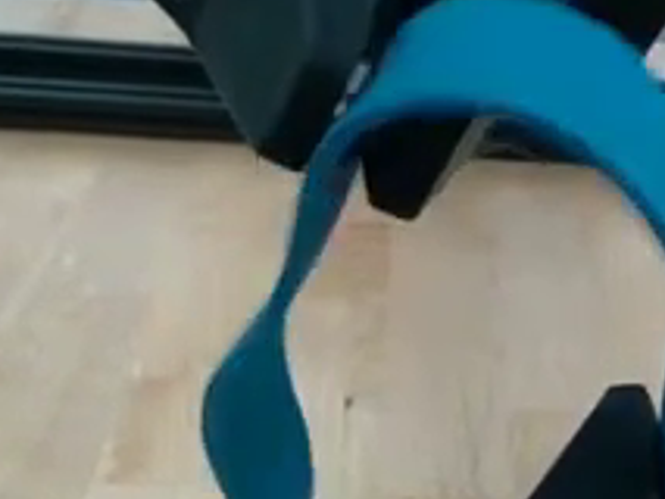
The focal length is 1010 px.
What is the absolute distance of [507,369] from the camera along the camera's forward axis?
396 millimetres

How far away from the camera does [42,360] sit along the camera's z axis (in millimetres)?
404

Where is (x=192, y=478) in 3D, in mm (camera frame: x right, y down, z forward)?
(-44, 76, 355)

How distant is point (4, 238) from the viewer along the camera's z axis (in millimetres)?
469

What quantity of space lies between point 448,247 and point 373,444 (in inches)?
5.09

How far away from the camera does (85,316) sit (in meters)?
0.427

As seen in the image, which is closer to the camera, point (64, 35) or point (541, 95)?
point (541, 95)

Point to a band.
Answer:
(485, 60)

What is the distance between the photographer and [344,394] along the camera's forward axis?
1.266 ft

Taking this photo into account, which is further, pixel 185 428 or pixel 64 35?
pixel 64 35

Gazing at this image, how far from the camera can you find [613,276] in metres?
0.447

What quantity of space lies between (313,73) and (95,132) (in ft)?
1.573

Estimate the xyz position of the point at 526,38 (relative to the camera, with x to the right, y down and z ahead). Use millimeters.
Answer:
(15, -16, 74)

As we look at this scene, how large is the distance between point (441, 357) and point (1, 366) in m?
0.161

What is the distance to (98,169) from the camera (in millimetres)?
517

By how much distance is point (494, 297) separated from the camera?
434mm

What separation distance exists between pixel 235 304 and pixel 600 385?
0.500 ft
